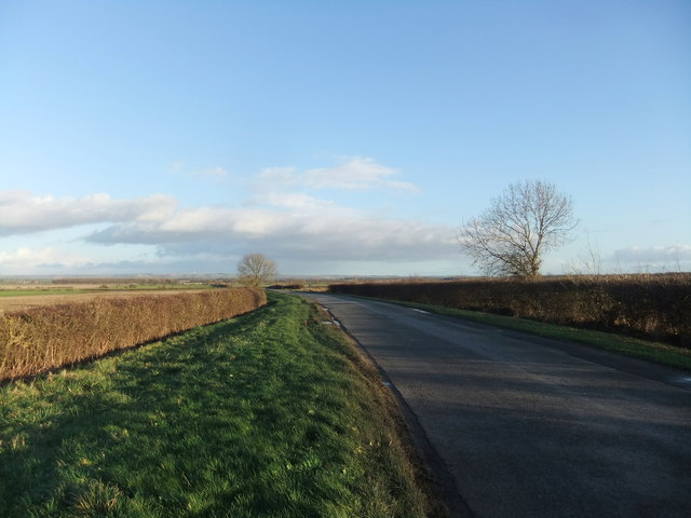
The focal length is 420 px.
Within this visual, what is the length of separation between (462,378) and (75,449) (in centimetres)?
618

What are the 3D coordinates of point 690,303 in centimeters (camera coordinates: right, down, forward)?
(1069, 139, 1299)

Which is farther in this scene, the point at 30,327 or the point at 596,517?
the point at 30,327

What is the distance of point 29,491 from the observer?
12.2 ft

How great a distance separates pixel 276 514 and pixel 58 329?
953 centimetres

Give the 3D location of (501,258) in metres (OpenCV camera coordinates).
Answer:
(12.64, -0.04, 33.97)

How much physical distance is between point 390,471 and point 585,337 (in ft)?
38.1

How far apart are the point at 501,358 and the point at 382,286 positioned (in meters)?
45.7

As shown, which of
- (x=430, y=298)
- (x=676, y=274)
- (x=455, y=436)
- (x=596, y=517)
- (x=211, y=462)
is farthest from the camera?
(x=430, y=298)

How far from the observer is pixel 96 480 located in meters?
3.62

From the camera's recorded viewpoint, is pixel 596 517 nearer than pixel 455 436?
Yes

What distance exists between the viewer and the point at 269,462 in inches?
154

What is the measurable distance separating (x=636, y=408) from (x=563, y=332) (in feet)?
28.9

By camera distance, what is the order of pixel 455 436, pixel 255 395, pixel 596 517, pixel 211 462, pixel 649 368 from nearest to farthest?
1. pixel 596 517
2. pixel 211 462
3. pixel 455 436
4. pixel 255 395
5. pixel 649 368

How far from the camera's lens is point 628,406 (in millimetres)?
6051

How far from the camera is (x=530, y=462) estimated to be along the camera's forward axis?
4.27 meters

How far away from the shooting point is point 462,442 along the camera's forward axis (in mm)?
4859

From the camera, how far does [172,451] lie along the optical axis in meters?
4.29

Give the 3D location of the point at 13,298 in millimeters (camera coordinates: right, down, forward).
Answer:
(-36416, 4323, 46000)

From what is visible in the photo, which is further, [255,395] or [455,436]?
[255,395]

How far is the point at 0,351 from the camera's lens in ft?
28.6

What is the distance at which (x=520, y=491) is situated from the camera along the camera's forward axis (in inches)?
146

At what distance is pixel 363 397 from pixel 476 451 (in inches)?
79.1
